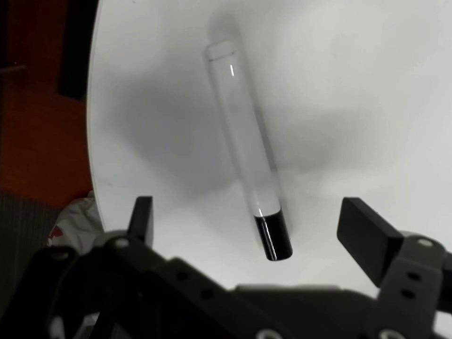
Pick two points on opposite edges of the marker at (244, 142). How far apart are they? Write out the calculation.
Physical span ≈ 12.7 cm
Edge pixels: (215, 43), (280, 259)
Apparent span = √((280 − 215)² + (259 − 43)²) = 226 px
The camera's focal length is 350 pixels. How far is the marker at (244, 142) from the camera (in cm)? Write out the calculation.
Distance = focal length × physical span / apparent span = 350 × 12.7 / 226 = 19.7 cm
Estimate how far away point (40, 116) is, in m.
1.003
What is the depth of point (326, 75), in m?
0.190
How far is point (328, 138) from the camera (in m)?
0.204
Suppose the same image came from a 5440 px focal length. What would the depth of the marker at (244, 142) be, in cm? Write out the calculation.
Distance = focal length × physical span / apparent span = 5440 × 12.7 / 226 = 305.7 cm
